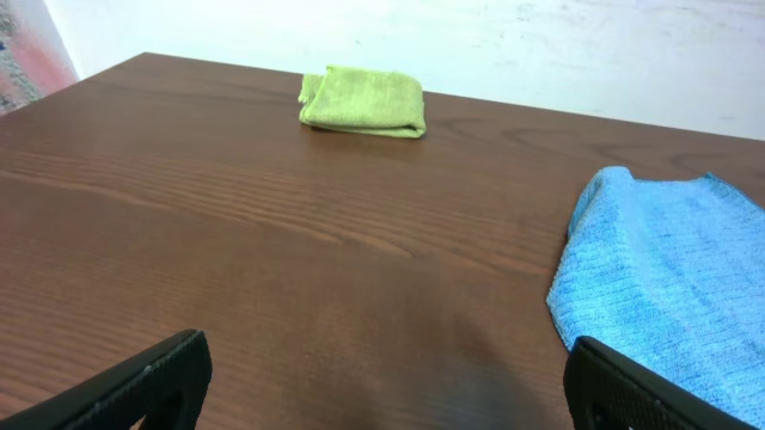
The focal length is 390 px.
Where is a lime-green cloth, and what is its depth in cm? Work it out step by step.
Position in the image: (360, 100)
Edge pixels: (300, 94), (423, 107)
Apparent size = √((423 − 300)² + (107 − 94)²) = 124 px
Physical size ≈ 15.7 cm
Depth = focal length × physical size ÷ apparent size = 390 × 15.7 ÷ 124 = 49.4 cm
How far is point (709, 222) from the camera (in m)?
0.375
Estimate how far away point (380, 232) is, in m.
0.345
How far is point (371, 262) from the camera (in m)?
0.317
